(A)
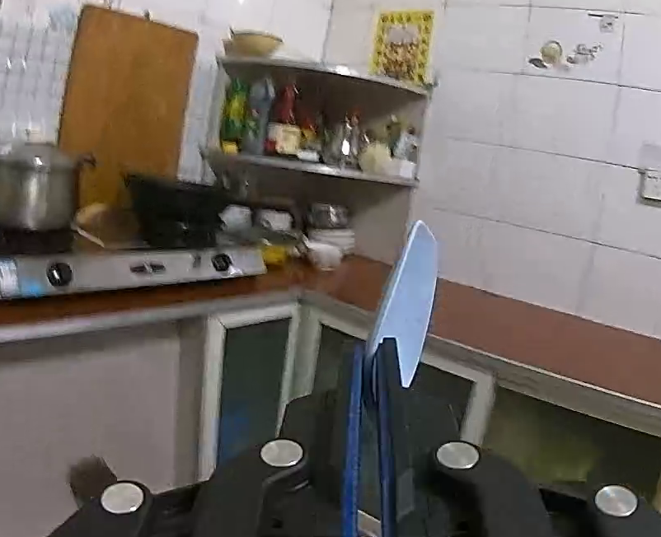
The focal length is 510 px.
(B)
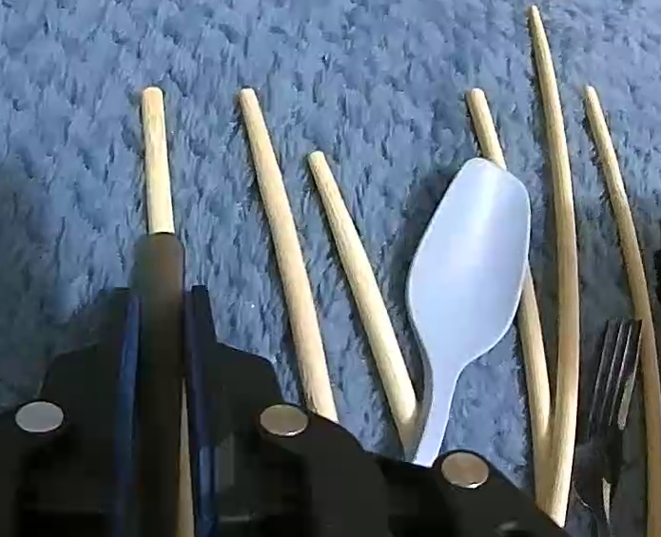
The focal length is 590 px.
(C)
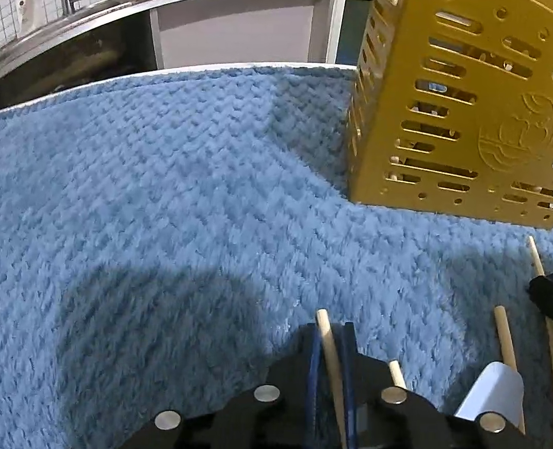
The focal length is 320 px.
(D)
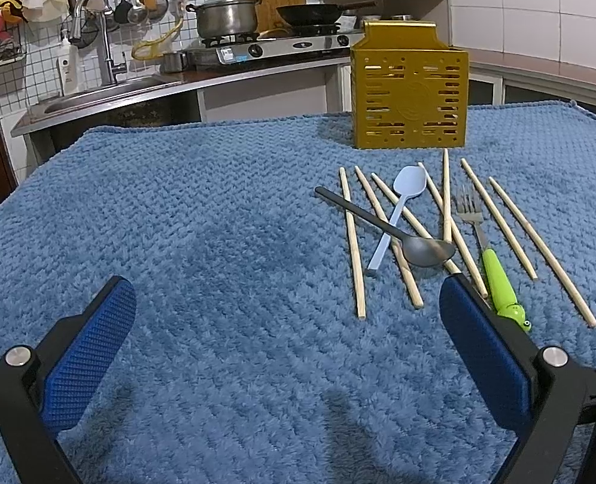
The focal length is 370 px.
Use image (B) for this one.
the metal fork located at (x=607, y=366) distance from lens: 0.16 m
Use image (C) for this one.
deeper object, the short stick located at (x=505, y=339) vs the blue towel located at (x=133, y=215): The blue towel
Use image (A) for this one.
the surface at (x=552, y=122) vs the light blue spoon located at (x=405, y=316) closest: The light blue spoon located at (x=405, y=316)
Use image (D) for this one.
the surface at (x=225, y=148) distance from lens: 0.49 m
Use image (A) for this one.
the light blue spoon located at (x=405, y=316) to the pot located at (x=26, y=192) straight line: 0.98 m
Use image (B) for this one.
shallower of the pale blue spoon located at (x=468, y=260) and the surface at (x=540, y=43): The pale blue spoon located at (x=468, y=260)
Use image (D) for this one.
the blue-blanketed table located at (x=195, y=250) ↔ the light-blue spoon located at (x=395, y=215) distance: 0.17 m
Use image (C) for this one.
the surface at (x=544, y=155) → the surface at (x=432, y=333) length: 0.11 m
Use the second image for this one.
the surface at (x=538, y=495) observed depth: 0.14 m
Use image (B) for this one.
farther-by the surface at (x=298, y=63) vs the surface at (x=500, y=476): 0.08 m
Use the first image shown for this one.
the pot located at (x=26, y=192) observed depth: 0.88 m
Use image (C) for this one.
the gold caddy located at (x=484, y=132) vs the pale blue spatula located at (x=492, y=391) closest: The pale blue spatula
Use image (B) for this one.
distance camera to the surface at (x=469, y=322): 0.15 m
